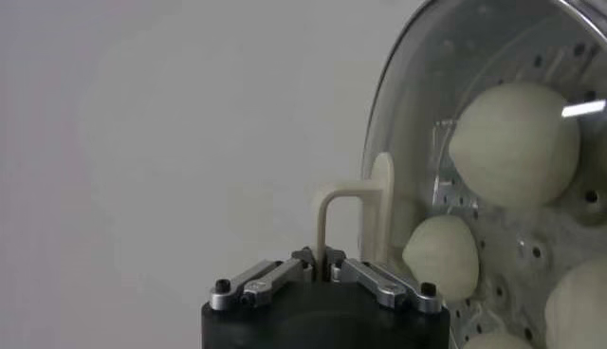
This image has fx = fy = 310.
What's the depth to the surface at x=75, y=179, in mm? 504 mm.
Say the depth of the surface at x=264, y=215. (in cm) Depth: 51.5 cm.
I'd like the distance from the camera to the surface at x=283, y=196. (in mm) The camera is 516 mm from the surface at x=283, y=196.
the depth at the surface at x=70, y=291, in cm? Maybe 50.9 cm.
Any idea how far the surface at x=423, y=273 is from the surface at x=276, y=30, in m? Around 0.425 m.
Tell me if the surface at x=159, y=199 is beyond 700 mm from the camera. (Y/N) N
